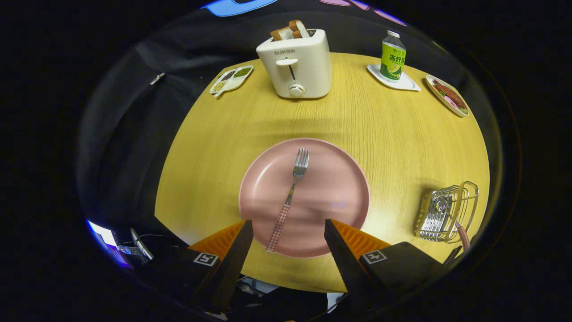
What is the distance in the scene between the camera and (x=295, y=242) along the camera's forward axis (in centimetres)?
19.0

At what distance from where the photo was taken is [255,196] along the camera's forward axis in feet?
0.765

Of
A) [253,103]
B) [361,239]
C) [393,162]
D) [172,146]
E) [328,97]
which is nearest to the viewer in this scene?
[361,239]

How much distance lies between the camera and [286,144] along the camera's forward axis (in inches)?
9.30

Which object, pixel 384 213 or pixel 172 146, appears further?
pixel 172 146

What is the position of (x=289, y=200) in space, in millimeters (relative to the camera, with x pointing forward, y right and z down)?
(217, 0, 58)

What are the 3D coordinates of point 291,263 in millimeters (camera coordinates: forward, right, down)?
(188, 3, 177)

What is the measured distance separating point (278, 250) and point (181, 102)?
2.969 ft

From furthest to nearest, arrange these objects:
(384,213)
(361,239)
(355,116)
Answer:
(355,116) → (384,213) → (361,239)

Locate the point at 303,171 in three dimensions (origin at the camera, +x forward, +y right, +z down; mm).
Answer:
(230, 22, 7)

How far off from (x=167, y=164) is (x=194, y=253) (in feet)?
1.497

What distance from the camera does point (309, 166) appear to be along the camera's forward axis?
23.2 cm

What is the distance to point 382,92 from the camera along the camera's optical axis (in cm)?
25.6

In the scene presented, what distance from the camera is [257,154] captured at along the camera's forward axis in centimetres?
27.4

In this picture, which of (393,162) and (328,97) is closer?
(393,162)

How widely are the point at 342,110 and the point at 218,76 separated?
23.35 inches

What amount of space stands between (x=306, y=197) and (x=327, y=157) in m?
0.078

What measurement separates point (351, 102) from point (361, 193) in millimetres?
217

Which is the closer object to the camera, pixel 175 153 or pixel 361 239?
pixel 361 239

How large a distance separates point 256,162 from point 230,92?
33.1 centimetres

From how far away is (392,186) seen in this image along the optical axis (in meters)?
0.193

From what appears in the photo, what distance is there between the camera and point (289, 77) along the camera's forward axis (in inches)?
8.93

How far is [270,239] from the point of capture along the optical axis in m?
0.195
